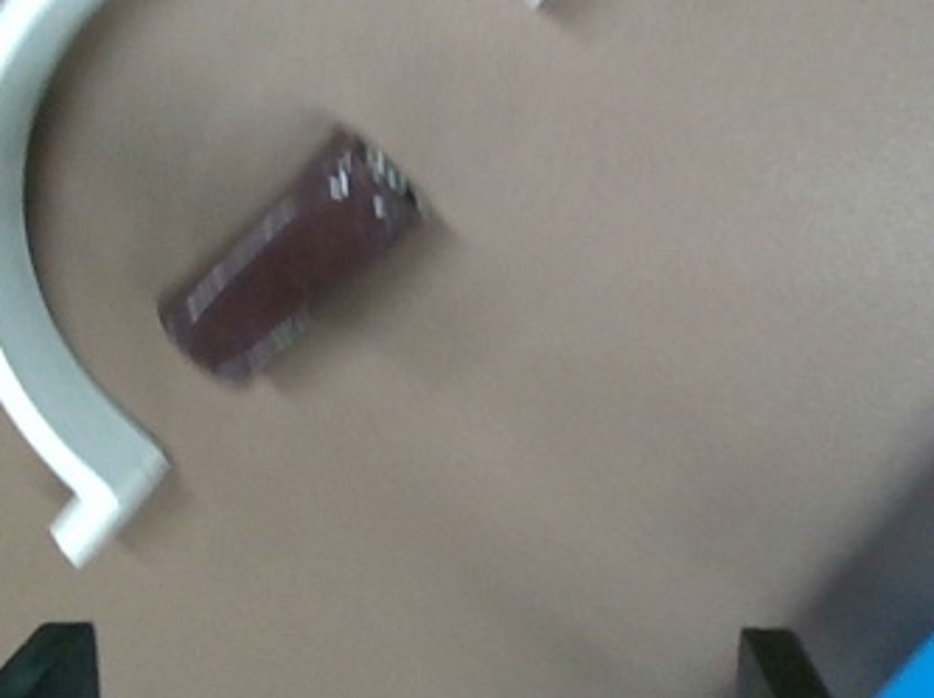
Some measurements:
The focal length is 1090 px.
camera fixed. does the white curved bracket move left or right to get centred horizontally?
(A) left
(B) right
(B)
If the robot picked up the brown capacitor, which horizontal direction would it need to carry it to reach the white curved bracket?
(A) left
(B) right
(A)
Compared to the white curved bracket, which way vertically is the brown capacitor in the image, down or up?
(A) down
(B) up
(B)
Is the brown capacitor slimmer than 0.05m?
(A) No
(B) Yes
(B)
